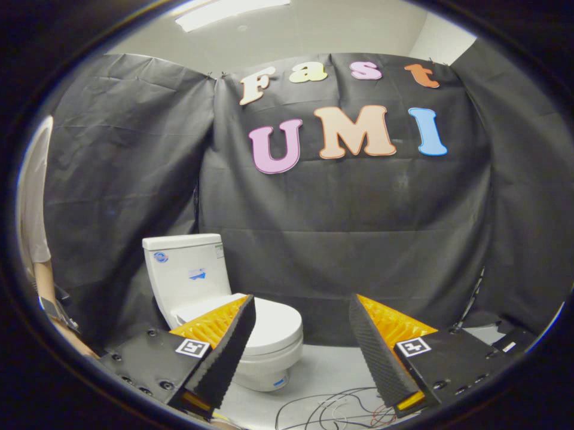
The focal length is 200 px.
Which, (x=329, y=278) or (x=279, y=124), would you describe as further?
(x=279, y=124)

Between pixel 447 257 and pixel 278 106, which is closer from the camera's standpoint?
pixel 447 257

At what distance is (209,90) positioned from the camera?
40.53 inches

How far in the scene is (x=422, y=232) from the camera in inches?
26.01

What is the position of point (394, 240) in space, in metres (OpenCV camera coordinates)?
(0.436, 0.116, 0.704)

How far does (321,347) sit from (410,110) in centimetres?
131.5

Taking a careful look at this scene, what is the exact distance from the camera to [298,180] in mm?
877

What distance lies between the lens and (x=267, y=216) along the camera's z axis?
3.074 ft

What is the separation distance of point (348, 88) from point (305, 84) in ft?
0.78

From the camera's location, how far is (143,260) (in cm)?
79.2

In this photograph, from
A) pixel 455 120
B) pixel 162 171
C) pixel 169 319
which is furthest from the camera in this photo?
pixel 162 171

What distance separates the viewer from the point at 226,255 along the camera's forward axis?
1.00 m

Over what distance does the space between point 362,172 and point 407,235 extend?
0.36 m

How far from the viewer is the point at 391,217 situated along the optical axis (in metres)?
0.71

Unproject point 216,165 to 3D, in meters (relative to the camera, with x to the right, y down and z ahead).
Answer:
(-0.412, -0.332, 1.055)

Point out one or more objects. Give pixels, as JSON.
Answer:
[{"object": "closed toilet lid", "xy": [274, 322]}]

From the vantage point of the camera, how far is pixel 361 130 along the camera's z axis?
0.74 m

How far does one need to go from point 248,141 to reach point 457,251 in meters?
1.20
